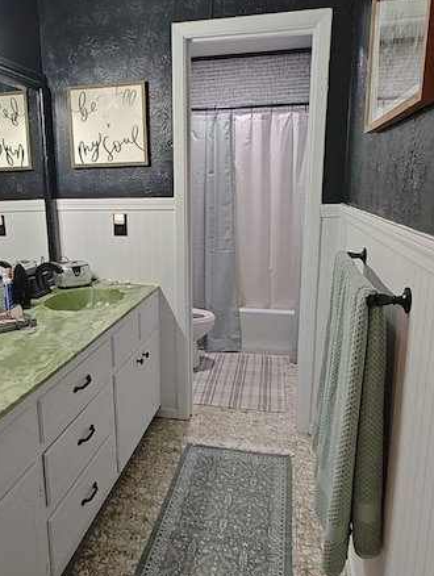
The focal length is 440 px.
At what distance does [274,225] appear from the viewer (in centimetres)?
369

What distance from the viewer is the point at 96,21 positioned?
2249 millimetres

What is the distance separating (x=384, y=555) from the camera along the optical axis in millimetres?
1177

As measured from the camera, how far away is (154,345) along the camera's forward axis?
2.47 m

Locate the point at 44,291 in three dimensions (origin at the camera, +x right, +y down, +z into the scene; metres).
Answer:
(-0.91, 0.01, 2.18)

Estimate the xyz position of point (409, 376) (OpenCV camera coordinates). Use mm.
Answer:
(399, 186, 1004)

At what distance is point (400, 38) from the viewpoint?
3.71 feet

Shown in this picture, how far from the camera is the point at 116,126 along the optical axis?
7.70ft

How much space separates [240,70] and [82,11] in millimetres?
1547

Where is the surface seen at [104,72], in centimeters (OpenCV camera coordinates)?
(-62, -117, 230)

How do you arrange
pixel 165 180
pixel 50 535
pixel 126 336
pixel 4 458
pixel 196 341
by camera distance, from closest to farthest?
1. pixel 4 458
2. pixel 50 535
3. pixel 126 336
4. pixel 165 180
5. pixel 196 341

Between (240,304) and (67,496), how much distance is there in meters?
2.52

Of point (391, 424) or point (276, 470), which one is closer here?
point (391, 424)

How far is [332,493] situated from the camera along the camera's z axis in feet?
3.84

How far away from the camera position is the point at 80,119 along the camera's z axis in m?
2.36

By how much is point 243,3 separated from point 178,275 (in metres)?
1.42

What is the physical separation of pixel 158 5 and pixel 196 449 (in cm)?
233

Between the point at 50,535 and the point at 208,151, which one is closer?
the point at 50,535

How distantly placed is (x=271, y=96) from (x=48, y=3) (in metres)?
1.84

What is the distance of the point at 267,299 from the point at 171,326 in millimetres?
1408

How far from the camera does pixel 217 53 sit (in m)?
3.37

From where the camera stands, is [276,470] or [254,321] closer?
[276,470]

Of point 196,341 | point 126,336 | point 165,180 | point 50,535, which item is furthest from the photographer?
point 196,341
